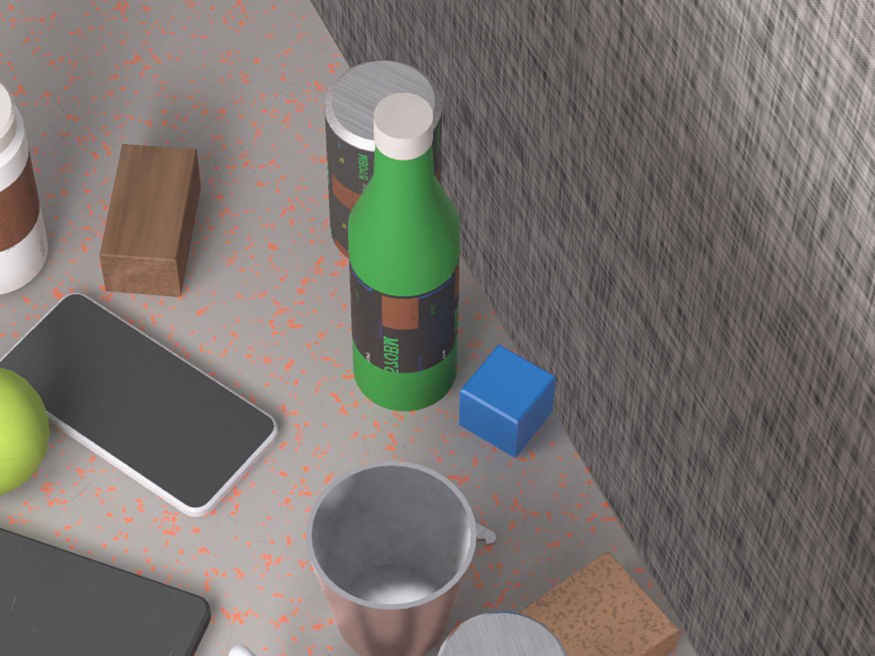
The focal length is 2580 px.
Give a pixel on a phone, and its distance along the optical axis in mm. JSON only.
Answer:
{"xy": [140, 404], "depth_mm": 1464}

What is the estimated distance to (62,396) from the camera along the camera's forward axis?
4.812 ft

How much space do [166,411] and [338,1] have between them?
120.1 centimetres

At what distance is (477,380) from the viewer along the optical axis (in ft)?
4.720

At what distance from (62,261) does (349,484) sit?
27.9 cm

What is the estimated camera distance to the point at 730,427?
1.985 m

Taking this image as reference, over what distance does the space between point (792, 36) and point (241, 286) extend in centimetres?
38.8

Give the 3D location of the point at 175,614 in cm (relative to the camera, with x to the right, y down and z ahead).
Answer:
(-14.1, 15.4, 138.5)

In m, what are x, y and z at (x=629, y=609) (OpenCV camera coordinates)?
(0.102, 0.150, 1.373)

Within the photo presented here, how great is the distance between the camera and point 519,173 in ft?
7.383

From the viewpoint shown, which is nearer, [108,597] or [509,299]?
[108,597]

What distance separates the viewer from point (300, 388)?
1481 millimetres

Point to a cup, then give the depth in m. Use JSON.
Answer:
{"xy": [391, 555], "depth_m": 1.406}

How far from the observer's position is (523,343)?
2428mm

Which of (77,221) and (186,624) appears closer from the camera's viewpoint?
(186,624)

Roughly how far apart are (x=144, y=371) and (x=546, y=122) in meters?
0.730

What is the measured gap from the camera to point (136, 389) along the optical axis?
1470mm

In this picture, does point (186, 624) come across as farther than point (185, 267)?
No

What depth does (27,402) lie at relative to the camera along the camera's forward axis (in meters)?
1.406
